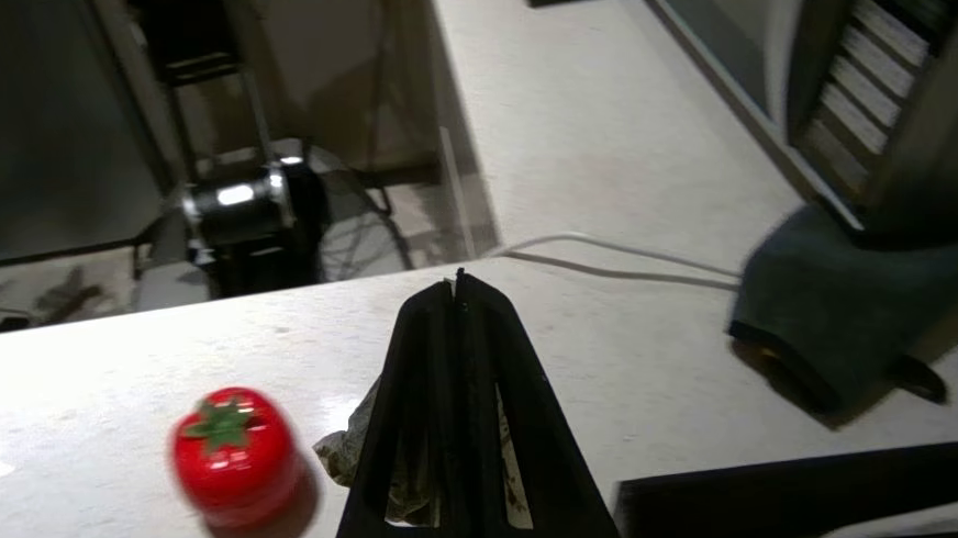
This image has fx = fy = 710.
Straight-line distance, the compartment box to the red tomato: 28.2 centimeters.
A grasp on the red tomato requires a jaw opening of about 6.8 centimeters.
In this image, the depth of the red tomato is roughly 39.0 centimeters.
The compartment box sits 30.7 centimeters from the camera.
